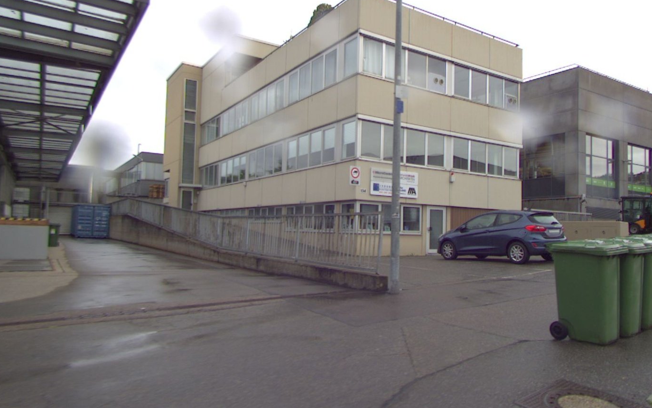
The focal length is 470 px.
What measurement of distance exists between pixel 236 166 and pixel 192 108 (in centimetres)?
723

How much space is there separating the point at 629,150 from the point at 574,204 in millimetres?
6305

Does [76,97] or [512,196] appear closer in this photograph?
[76,97]

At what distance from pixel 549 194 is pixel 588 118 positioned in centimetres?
458

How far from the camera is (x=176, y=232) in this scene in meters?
20.7

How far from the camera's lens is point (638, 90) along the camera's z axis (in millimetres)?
29543

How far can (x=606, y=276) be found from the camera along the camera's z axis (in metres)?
4.90

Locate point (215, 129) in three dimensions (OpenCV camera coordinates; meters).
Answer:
(-7.83, -5.05, 33.57)

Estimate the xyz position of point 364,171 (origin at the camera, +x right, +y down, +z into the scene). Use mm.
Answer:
(1494, -1224, 18284)

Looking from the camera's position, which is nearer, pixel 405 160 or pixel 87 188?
pixel 405 160

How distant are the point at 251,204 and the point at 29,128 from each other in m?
11.2

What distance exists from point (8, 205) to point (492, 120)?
104ft

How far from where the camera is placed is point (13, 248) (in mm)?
13747

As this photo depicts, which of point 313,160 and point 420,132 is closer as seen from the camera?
point 420,132

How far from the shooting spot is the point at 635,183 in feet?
96.6

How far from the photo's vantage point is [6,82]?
13.5 metres

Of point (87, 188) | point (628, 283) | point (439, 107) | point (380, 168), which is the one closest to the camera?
point (628, 283)

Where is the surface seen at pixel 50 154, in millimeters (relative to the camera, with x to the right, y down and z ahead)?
(-16240, -2816, 27976)

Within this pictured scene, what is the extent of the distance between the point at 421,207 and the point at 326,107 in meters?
5.79

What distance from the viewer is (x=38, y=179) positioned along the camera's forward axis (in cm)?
4055

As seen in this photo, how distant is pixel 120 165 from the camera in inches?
2565

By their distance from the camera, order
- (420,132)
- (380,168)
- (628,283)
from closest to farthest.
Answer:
1. (628,283)
2. (380,168)
3. (420,132)

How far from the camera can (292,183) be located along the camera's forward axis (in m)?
22.7
